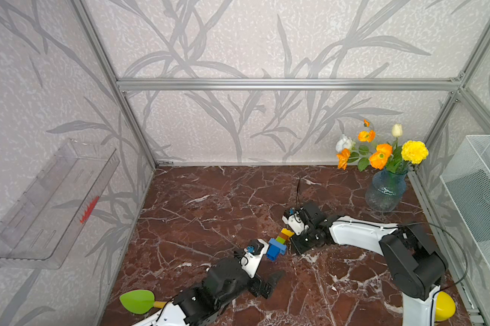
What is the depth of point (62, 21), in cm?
74.4
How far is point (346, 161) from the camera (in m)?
0.91
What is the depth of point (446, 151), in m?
1.08
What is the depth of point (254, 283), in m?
0.70
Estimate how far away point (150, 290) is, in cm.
87.5
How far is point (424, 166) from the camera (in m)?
1.24
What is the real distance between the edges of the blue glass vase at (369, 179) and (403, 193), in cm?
12.5
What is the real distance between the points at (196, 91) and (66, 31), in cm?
38.7
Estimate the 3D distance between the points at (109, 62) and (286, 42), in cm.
57.7
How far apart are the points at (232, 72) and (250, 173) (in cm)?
42.4
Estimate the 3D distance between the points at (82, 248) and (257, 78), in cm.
77.7
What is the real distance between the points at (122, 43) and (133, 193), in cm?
55.1
